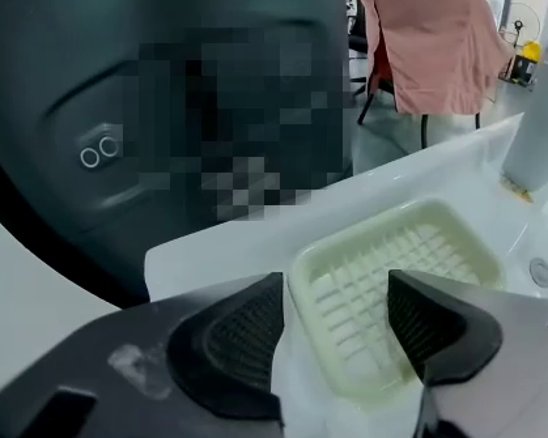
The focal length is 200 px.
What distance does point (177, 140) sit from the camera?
0.682 feet

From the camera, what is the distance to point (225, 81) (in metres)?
0.18

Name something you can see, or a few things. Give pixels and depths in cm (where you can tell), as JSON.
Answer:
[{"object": "sink", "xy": [205, 252]}, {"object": "pale-green soap dish", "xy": [372, 268]}, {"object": "pink cloth", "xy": [432, 20], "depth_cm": 28.4}, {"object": "large dark rounded machine", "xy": [105, 38]}]

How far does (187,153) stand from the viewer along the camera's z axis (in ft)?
0.73

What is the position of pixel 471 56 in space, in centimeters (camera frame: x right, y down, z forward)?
(63.9, -53.5, 30.0)

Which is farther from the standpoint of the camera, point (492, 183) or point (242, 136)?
point (242, 136)

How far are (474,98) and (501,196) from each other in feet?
2.86

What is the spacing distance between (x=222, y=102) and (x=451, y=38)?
739mm

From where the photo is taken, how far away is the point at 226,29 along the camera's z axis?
14.5 centimetres

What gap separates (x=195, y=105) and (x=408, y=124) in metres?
1.36

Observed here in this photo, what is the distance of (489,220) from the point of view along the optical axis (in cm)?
11.1

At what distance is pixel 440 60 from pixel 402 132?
25.93 inches

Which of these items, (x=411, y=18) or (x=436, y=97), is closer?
(x=411, y=18)

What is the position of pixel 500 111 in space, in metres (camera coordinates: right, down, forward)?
(2.089, -0.936, 0.887)

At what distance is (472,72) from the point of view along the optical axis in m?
0.35

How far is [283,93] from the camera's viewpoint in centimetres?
21.6

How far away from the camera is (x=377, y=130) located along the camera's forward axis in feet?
3.40

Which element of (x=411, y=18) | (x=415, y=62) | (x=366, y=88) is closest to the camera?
(x=411, y=18)
